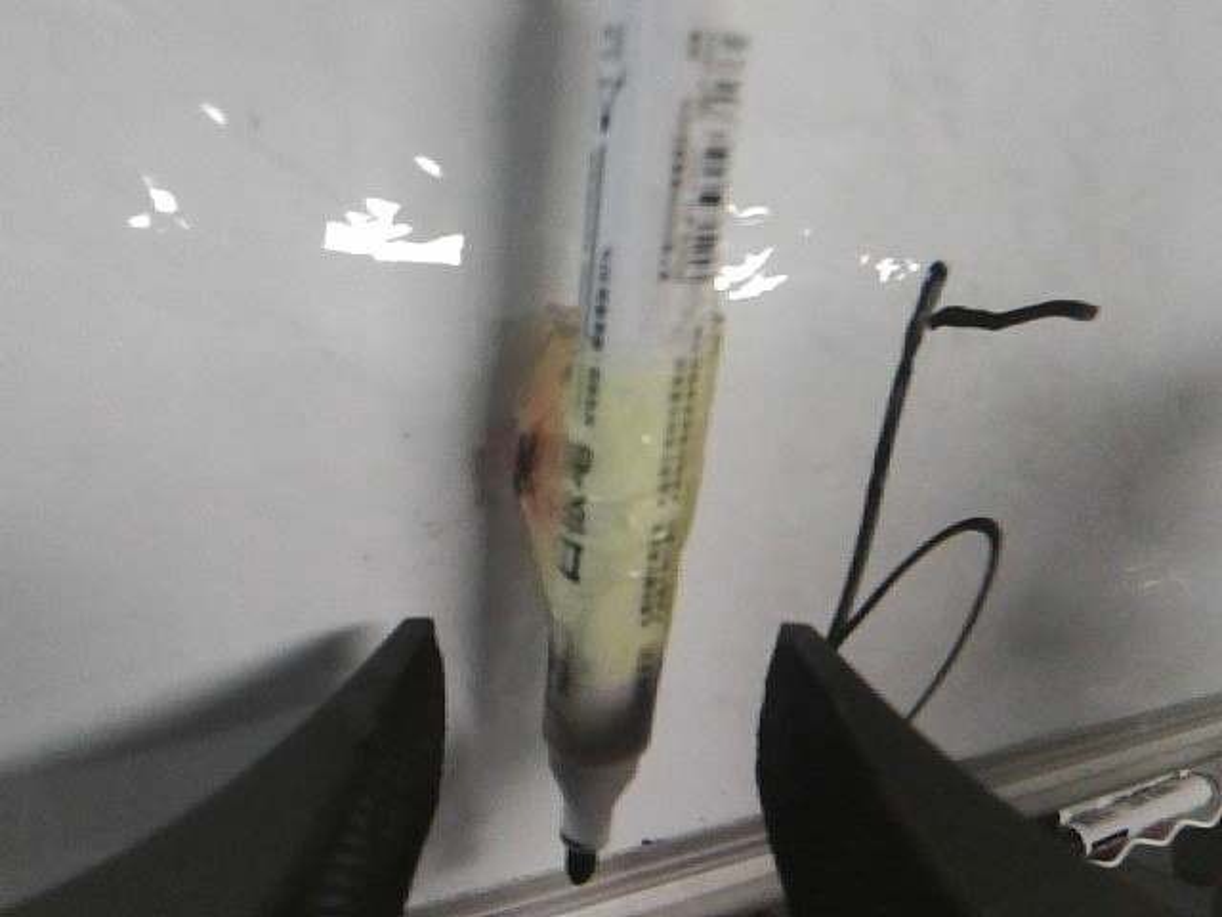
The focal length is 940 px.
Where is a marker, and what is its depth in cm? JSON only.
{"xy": [613, 421], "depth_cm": 10.9}
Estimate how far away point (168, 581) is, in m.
0.11
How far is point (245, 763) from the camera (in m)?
0.13
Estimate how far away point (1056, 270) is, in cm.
17.2
